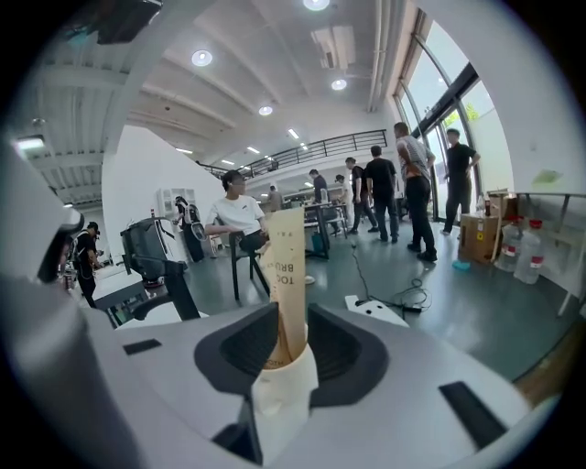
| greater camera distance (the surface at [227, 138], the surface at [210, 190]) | the surface at [227, 138] |
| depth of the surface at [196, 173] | 3.5 metres |
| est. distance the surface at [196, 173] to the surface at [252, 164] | 4.1 metres |
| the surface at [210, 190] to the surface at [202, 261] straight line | 2.6 metres |
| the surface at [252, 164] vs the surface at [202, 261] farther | the surface at [252, 164] |
